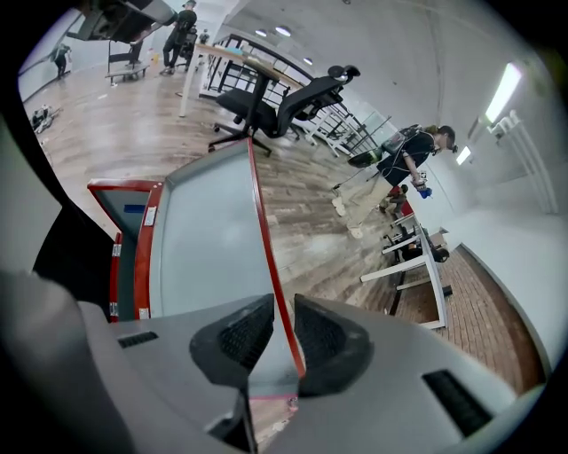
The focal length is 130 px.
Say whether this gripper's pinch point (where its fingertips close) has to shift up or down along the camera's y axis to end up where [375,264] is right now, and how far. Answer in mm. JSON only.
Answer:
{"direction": "down", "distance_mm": 444}

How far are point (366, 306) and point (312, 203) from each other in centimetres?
126.3

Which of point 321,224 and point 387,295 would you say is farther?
point 387,295

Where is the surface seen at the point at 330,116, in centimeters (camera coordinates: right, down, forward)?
(116.5, -272.1, 256.1)

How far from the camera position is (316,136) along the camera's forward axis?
2923 millimetres

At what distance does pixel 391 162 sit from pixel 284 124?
42.77 inches

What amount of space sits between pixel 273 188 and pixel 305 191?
1.396ft

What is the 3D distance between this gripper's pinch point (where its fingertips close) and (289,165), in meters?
1.650

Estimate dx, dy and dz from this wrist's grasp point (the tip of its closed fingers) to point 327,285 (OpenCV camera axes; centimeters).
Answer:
(38.3, 39.9, 91.9)

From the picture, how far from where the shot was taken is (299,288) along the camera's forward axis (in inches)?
34.44

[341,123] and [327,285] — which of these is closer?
[327,285]

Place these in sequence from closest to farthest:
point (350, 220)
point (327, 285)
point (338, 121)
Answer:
point (327, 285) < point (350, 220) < point (338, 121)

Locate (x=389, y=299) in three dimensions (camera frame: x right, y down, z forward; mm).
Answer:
(1553, 1006, 1518)

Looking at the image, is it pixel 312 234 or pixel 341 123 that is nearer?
pixel 312 234

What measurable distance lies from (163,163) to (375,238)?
2871 mm

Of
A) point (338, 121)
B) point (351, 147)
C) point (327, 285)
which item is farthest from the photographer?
point (351, 147)

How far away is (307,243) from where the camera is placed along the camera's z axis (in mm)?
1103

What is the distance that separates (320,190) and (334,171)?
1019 mm

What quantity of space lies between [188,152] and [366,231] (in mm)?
2416

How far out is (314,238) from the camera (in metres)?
1.177

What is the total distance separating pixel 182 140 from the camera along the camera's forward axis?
34.13 inches

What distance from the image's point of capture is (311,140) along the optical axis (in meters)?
2.386

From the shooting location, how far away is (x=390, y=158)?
1.040 m

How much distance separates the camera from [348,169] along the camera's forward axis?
3032mm

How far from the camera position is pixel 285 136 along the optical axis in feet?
6.188

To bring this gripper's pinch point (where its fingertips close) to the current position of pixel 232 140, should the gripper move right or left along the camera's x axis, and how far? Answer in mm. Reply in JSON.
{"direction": "left", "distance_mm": 425}

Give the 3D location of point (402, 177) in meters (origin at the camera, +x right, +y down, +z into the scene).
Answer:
(1.201, -0.521, 1.027)
